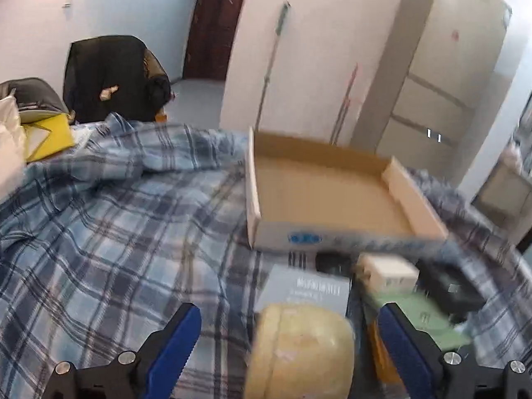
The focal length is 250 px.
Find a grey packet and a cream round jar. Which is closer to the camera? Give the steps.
Grey packet: at (306, 292), depth: about 18.4 cm
Cream round jar: at (300, 364), depth: about 10.2 cm
Compare the depths: 10.2 < 18.4
Closer to the camera: cream round jar
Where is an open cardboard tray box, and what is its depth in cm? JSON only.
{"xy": [323, 193], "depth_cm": 33.3}
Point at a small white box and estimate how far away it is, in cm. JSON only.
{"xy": [389, 275], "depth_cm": 21.1}
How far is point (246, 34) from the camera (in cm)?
119.6
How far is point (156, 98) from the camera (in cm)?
107.9
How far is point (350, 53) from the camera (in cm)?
129.3
